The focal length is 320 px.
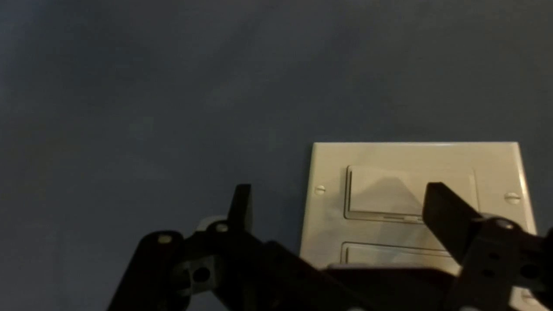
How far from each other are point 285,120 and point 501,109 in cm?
13.6

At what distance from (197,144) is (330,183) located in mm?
106

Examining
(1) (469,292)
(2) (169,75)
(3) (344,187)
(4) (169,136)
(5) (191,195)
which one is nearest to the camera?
(1) (469,292)

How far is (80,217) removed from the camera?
0.24m

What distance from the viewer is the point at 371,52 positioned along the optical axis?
0.24m

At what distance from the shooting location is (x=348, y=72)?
236 millimetres

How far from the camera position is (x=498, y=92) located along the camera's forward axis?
0.665 feet

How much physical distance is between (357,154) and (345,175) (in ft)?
0.05

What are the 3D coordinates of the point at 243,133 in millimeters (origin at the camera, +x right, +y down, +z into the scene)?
(-24, -16, 233)

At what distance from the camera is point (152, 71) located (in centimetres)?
29.1

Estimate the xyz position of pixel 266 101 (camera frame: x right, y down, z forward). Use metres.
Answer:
(-0.007, -0.041, 0.241)

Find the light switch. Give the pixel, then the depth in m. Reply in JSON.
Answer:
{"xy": [380, 190], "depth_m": 0.178}

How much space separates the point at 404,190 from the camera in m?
0.17

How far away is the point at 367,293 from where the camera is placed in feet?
0.28

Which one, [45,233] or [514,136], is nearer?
[514,136]

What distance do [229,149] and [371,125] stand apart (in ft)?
0.33

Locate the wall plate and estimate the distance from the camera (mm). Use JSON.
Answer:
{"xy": [363, 230], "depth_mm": 173}

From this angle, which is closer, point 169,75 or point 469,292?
point 469,292

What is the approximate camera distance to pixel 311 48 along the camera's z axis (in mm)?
256
